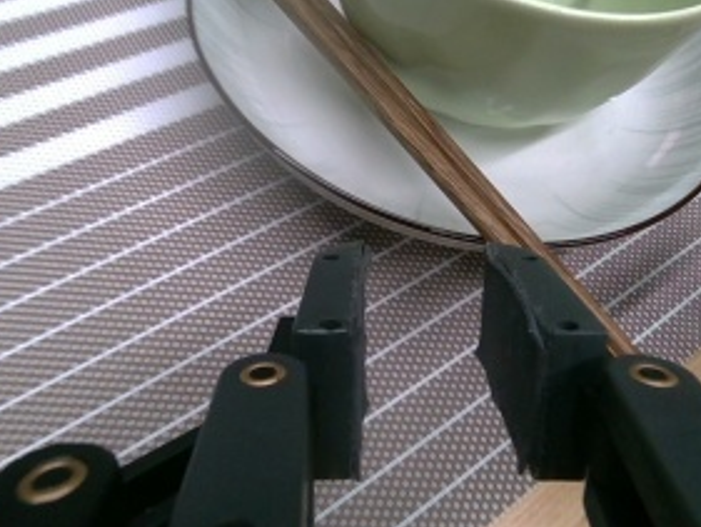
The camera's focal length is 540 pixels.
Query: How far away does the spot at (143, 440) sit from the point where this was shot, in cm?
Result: Depth: 13.5 centimeters.
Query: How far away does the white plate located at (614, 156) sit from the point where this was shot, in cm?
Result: Depth: 17.9 centimeters.
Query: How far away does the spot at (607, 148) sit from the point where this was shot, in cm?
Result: Depth: 18.2 centimeters.
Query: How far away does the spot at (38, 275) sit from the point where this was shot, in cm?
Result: Depth: 15.2 centimeters.
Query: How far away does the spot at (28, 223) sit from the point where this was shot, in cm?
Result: Depth: 15.9 centimeters.
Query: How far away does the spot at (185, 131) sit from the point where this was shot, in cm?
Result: Depth: 17.9 centimeters.
